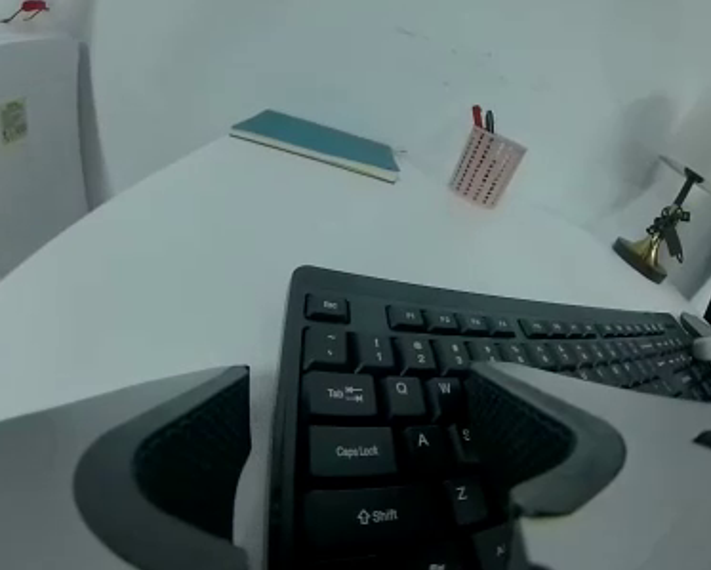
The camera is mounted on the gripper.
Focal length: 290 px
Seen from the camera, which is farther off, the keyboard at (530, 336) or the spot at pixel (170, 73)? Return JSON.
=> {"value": "spot at pixel (170, 73)"}
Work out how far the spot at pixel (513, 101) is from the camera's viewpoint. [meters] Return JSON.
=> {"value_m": 0.363}
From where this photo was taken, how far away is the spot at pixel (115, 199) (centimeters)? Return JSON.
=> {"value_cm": 16.4}
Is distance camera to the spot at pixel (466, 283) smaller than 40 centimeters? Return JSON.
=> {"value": true}
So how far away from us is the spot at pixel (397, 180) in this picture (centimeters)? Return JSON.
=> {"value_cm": 33.6}
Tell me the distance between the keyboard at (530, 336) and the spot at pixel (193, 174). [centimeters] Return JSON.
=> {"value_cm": 26.5}
